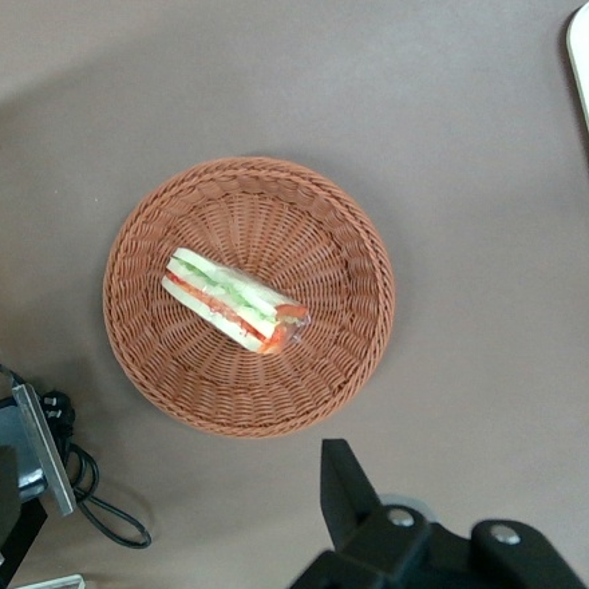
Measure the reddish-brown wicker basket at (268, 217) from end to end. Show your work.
Actual span ≈ 29.2 cm
Edges: (105, 297), (394, 297)
Apparent span = 394 − 105 = 289 px
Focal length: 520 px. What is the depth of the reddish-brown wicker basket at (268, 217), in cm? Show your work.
Distance from the camera = focal length × actual span ÷ apparent span = 520 × 29.2 ÷ 289 = 52.5 cm
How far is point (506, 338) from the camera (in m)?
0.581
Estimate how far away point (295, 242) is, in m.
0.556
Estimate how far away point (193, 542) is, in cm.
65.4
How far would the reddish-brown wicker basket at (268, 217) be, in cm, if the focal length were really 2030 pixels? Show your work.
Distance from the camera = focal length × actual span ÷ apparent span = 2030 × 29.2 ÷ 289 = 205.1 cm
